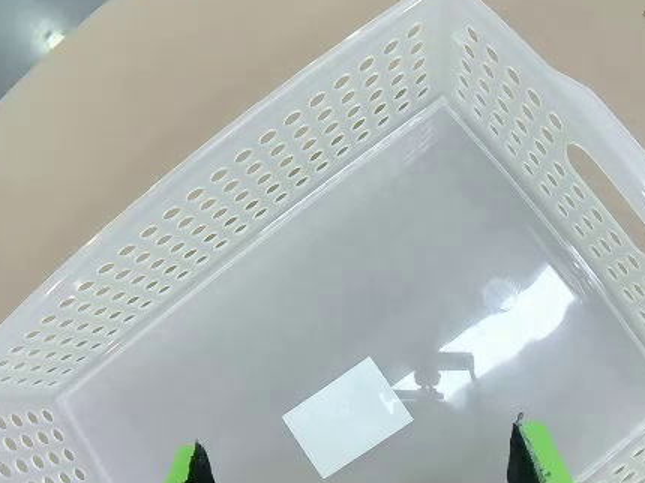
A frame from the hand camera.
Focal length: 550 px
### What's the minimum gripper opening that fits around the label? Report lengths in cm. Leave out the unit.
3.6

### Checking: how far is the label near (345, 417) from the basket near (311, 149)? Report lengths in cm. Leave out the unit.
12.0

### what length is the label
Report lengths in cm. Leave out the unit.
5.0

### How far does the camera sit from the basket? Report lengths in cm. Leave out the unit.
22.8

